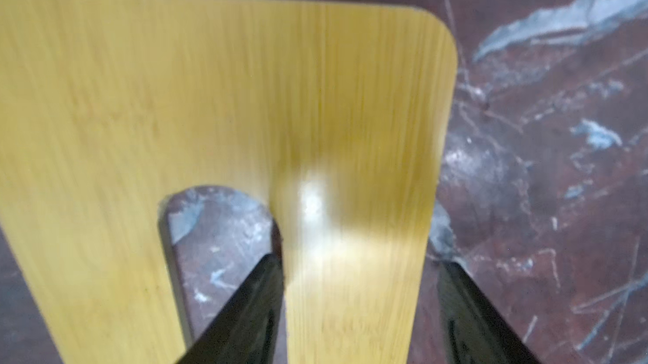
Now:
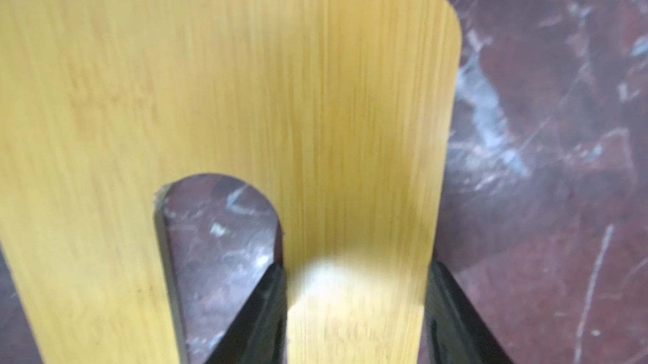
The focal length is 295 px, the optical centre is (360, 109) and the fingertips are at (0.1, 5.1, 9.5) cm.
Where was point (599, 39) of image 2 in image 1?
[538, 184]
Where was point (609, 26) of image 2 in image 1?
[547, 176]
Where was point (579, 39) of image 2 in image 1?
[522, 183]
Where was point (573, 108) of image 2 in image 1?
[512, 231]
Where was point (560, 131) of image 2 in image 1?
[499, 247]
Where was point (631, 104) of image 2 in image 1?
[561, 232]
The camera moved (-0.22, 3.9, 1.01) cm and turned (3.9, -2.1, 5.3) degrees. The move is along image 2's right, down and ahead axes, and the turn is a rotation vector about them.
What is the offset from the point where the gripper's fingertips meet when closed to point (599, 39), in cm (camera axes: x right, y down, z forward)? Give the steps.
Same point in image 1: (538, 184)
Lens distortion: small
Corrected for the turn = (538, 184) rotated by (-3.9, 2.1, -5.3) degrees = (564, 190)
Parallax in y = 190 − 39 = 151 px
Pixels from centre = 190 − 109 = 81 px
Depth = (focal length × move down − pixels from centre × move ahead) ÷ parallax = (295 × 3.9 − 81 × 1.01) ÷ 151 = (1150.5 − 81.81) ÷ 151 = 1068.69 ÷ 151 = 7.1 cm
Right of the camera = (x − centre x) × depth ÷ focal length = (599 − 360) × 7.1 ÷ 295 = 5.8 cm
Down from the camera = (y − centre y) × depth ÷ focal length = (39 − 109) × 7.1 ÷ 295 = -1.7 cm
Offset = (right, down, depth) − fingertips = (5.8, -1.7, 7.1) − (0.1, 5.1, 9.5) = (5.7, -6.8, -2.4) cm
Is that point where the fingertips would close? no
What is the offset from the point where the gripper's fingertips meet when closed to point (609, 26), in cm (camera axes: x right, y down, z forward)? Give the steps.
Same point in image 1: (547, 176)
Lens distortion: small
Corrected for the turn = (547, 176) rotated by (-3.9, 2.1, -5.3) degrees = (572, 180)
Parallax in y = 180 − 26 = 154 px
Pixels from centre = 180 − 109 = 71 px
Depth = (focal length × move down − pixels from centre × move ahead) ÷ parallax = (295 × 3.9 − 71 × 1.01) ÷ 154 = (1150.5 − 71.71) ÷ 154 = 1078.79 ÷ 154 = 7.0 cm
Right of the camera ≈ 5.9 cm
Down from the camera ≈ -1.8 cm
Offset = (right, down, depth) − fingertips = (5.9, -1.8, 7.0) − (0.1, 5.1, 9.5) = (5.8, -6.9, -2.5) cm
Is that point where the fingertips would close? no
